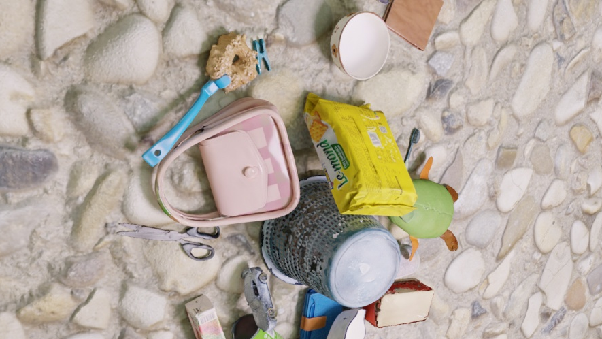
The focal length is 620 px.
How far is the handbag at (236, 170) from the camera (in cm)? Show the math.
Edges: (154, 180), (299, 180)
Real size parallel to the image plane ~ 23.7 cm
Apparent size = 299 - 154 = 145 px
Depth = focal length * real size / apparent size = 620 * 23.7 / 145 = 101.3 cm
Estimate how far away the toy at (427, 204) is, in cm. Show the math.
Edges: (432, 157), (410, 258)
Real size parallel to the image plane ~ 21.9 cm
Apparent size = sqrt((432 - 410)**2 + (258 - 157)**2) = 103 px
Depth = focal length * real size / apparent size = 620 * 21.9 / 103 = 131.8 cm
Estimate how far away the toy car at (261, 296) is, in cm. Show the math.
Edges: (253, 266), (269, 333)
Real size parallel to the image plane ~ 12.4 cm
Apparent size = sqrt((269 - 253)**2 + (333 - 266)**2) = 69 px
Depth = focal length * real size / apparent size = 620 * 12.4 / 69 = 111.4 cm
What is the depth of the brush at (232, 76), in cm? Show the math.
Edges: (142, 155), (265, 50)
Real size parallel to the image plane ~ 24.9 cm
Apparent size = sqrt((265 - 142)**2 + (155 - 50)**2) = 162 px
Depth = focal length * real size / apparent size = 620 * 24.9 / 162 = 95.3 cm
